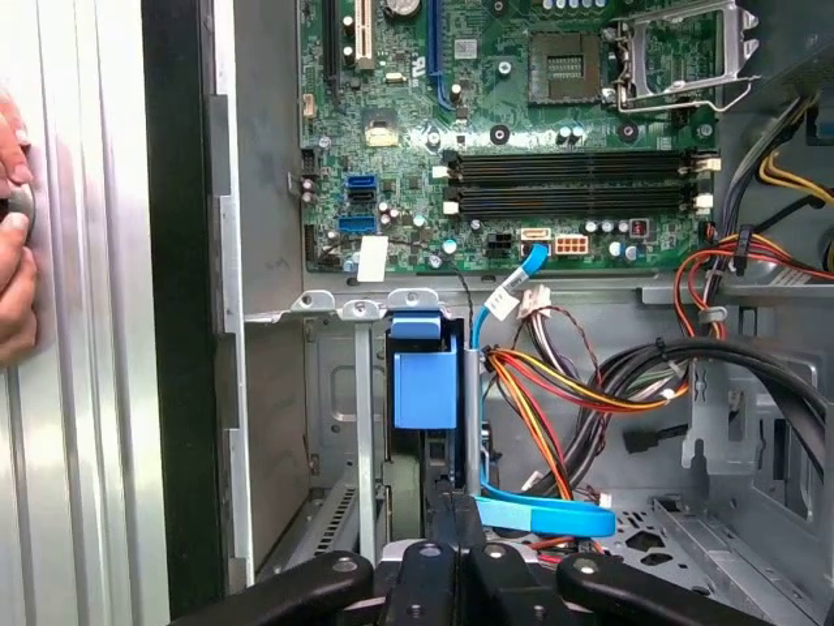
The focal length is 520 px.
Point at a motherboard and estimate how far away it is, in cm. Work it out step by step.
Pixel: (467, 136)
Endpoints: (301, 136), (716, 136)
Size in pixels = 716 - 301 = 415 px
Actual size ≈ 24.3 cm
Distance from the camera = focal length * actual size / size in pixels = 520 * 24.3 / 415 = 30.4 cm
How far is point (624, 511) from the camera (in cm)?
31.5
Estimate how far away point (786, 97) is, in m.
0.281
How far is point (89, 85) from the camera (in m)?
0.336
